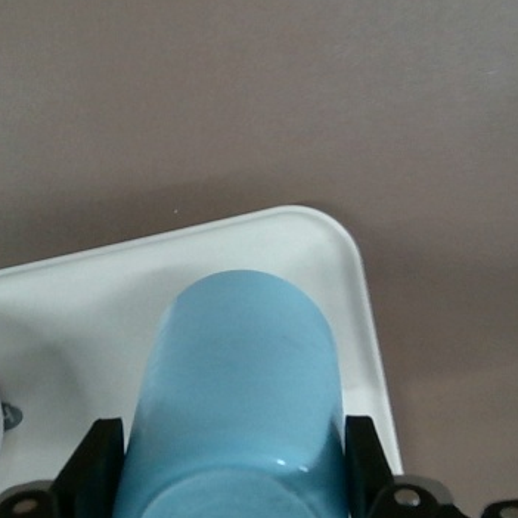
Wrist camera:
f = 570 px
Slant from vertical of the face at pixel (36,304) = 90 deg
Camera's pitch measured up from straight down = 14 deg
